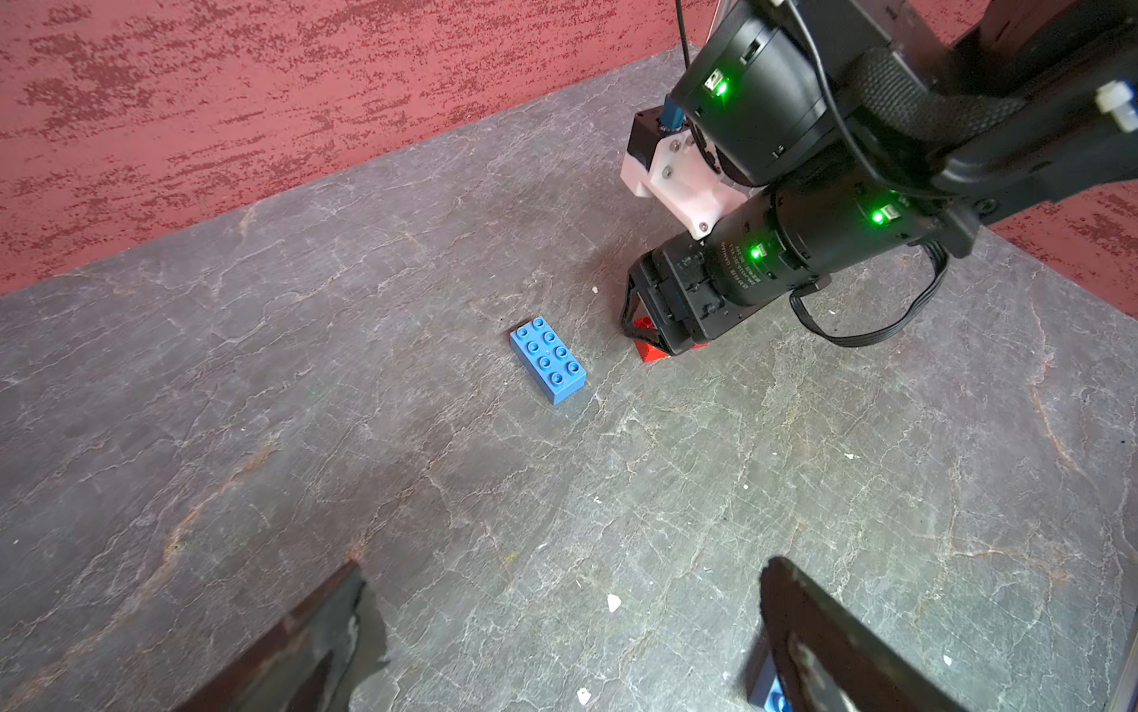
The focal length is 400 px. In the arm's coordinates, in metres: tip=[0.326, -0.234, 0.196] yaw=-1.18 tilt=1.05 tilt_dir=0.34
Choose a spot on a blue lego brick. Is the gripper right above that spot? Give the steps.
Blue lego brick: at (539, 347)
Where the gripper would land: (542, 612)
Offset right in the image ≈ -0.006 m
Offset up in the image ≈ 0.168 m
Image right, in the arm's axes = (cos(yaw), sin(yaw)) = (cos(-1.18), sin(-1.18)) = (0.381, -0.925)
Image up, in the arm's axes = (-sin(yaw), cos(yaw)) = (0.925, 0.381)
Move = offset right × image right + offset up × image up = -0.006 × (0.381, -0.925) + 0.168 × (0.925, 0.381) = (0.153, 0.070) m
Goal = tip + move = (0.326, -0.234) + (0.153, 0.070) = (0.479, -0.164) m
Distance to move = √(0.153² + 0.070²) = 0.168 m
Lined up (within 0.02 m)? 0.168 ≥ 0.02, so no
